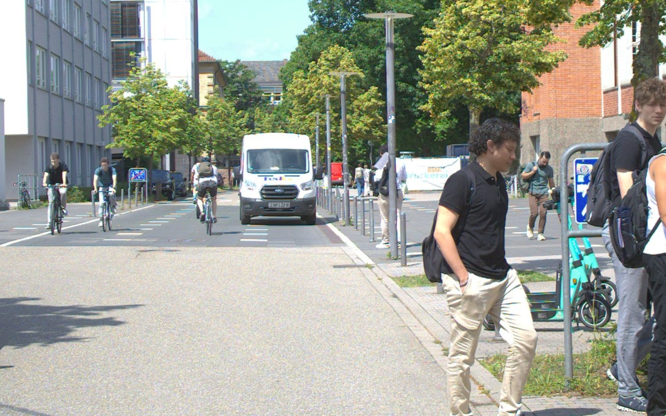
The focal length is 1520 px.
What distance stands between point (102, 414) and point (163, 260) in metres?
15.1

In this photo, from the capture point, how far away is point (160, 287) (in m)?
18.8

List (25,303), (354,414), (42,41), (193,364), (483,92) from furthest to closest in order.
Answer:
(42,41) > (483,92) > (25,303) > (193,364) > (354,414)

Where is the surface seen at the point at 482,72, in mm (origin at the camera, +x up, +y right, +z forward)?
(1698, 1889, 19153)

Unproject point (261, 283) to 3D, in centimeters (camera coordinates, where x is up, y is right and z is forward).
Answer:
(-97, -93, 1968)

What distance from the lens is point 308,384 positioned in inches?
423

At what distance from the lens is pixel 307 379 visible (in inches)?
433

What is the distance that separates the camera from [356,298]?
17.4m

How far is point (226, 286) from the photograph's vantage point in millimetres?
19060

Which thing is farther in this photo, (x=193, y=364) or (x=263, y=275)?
(x=263, y=275)

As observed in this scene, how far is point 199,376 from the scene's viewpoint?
11199 mm

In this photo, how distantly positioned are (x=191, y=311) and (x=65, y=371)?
14.6 ft

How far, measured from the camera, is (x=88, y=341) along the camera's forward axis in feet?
43.2

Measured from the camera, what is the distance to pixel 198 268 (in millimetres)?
22016

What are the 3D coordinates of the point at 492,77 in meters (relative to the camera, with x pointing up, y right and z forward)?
(1.61, 1.97, 18.83)

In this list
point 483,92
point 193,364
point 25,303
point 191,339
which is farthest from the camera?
point 483,92

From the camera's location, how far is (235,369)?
37.5 feet

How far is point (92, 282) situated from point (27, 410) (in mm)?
10063

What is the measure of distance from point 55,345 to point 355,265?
10565 mm

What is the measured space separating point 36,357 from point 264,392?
8.52 ft

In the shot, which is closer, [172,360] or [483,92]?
[172,360]

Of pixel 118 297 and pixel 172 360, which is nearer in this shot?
pixel 172 360

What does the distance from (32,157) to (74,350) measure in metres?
58.4
